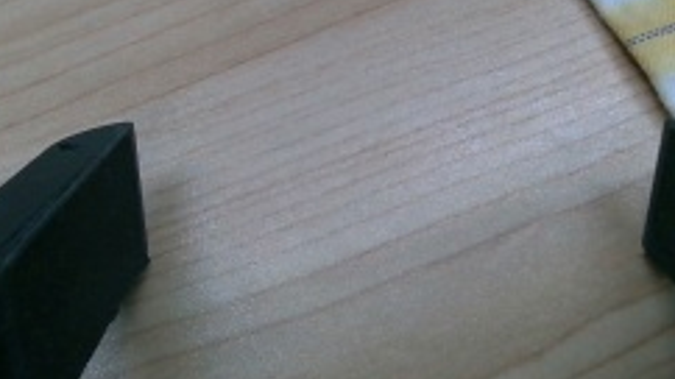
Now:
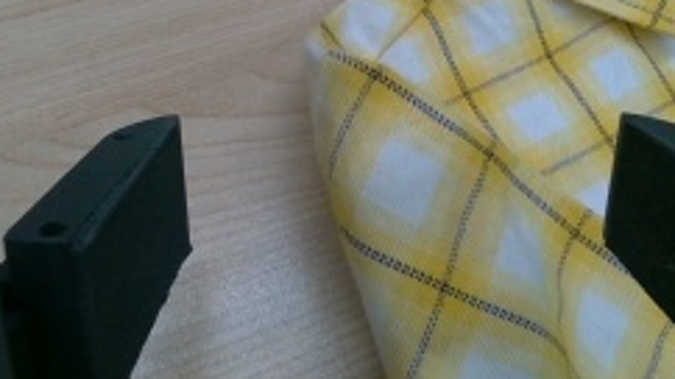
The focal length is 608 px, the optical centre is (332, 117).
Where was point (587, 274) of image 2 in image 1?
out of view
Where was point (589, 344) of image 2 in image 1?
out of view
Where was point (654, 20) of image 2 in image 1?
out of view
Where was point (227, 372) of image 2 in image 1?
out of view
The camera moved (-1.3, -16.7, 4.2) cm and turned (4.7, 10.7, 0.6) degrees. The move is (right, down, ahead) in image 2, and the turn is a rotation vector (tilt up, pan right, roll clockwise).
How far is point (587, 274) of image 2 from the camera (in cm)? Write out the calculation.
Match in image 1: out of view, so can't triangulate
Depth by eye ≈ 13.5 cm
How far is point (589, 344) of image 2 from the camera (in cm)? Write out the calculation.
Match in image 1: out of view, so can't triangulate
Depth by eye ≈ 13.1 cm
